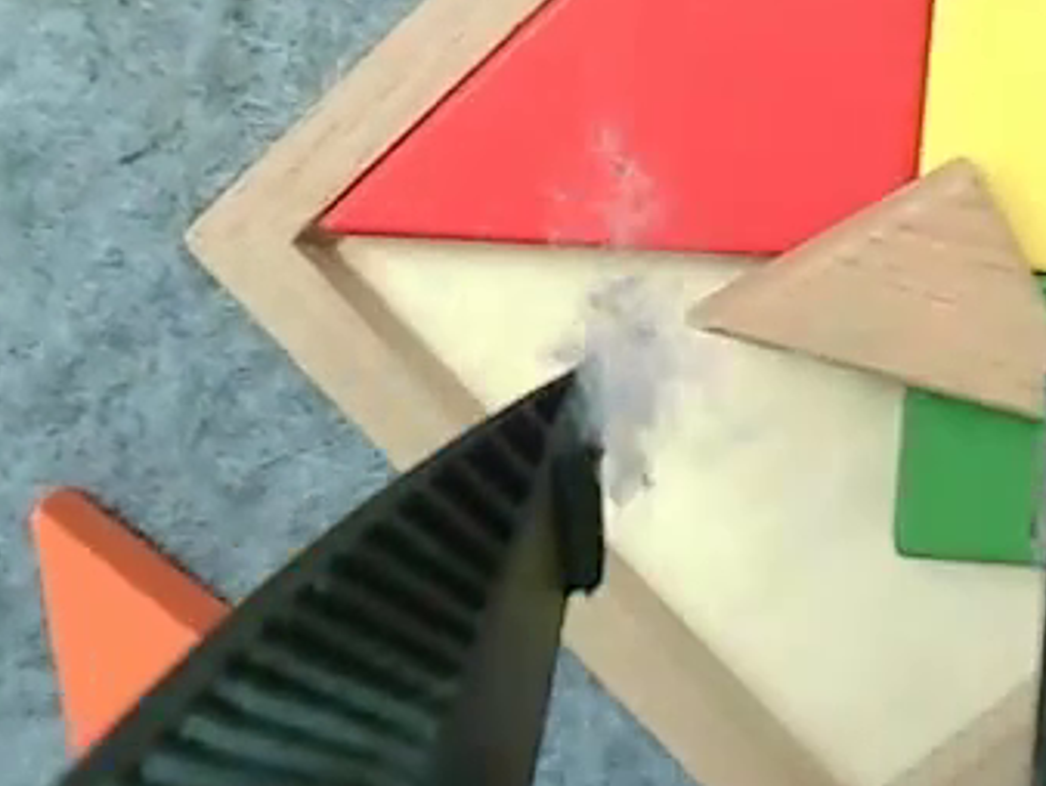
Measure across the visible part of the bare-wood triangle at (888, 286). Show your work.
Real span ~ 2.2 cm
Opposite edges: (866, 370), (918, 179)
Span in the image = sqrt((918 - 866)**2 + (370 - 179)**2) = 198 px
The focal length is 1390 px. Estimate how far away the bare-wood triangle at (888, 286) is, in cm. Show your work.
Distance from the camera = focal length * real span / span in the image = 1390 * 2.2 / 198 = 15.4 cm
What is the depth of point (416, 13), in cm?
15.6
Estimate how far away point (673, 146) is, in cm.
15.6
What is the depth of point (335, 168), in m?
0.161
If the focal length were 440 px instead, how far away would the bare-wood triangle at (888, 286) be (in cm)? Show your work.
Distance from the camera = focal length * real span / span in the image = 440 * 2.2 / 198 = 4.9 cm
